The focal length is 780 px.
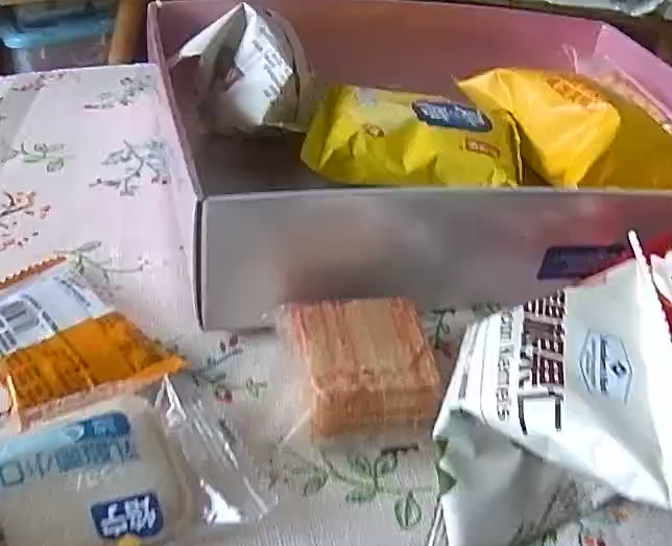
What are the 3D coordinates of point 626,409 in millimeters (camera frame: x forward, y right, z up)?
(155, 62, -27)

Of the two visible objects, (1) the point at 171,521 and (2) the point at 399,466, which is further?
(2) the point at 399,466

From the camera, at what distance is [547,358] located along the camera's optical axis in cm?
16.8

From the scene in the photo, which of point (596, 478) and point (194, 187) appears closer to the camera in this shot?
point (596, 478)

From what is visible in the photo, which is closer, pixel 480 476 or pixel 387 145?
pixel 480 476

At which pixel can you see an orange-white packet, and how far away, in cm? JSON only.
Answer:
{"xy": [57, 350], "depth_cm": 21.3}

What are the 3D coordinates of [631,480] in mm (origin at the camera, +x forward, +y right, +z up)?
(143, 59, -40)

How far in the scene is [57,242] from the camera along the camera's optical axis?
0.275 meters

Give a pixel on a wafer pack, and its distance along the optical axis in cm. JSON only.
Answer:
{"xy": [367, 365], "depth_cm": 20.5}

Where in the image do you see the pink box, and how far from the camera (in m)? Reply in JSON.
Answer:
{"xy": [510, 246], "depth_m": 0.244}

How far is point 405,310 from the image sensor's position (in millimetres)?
225

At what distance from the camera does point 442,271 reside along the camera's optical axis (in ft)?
0.798

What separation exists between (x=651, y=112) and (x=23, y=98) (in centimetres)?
30.3

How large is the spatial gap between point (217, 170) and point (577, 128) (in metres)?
0.147

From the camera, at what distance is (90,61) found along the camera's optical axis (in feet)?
3.528

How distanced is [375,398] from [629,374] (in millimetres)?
67

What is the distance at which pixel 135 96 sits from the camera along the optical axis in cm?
37.9

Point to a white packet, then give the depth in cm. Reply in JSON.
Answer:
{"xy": [244, 68], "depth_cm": 31.2}

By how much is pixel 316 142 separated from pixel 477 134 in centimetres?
6.4

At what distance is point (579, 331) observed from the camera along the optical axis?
6.83 inches

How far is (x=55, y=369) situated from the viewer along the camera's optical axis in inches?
8.18
